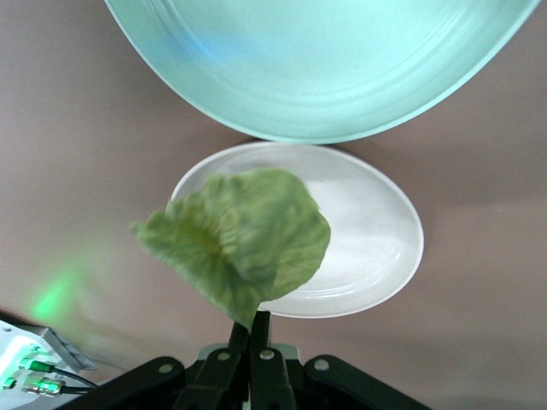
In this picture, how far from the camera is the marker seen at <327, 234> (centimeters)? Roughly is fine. not visible
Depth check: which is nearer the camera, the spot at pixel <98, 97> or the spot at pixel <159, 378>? the spot at pixel <159, 378>
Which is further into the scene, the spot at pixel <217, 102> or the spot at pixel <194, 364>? the spot at pixel <217, 102>
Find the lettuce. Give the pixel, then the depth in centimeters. <239, 243>, 14 centimetres
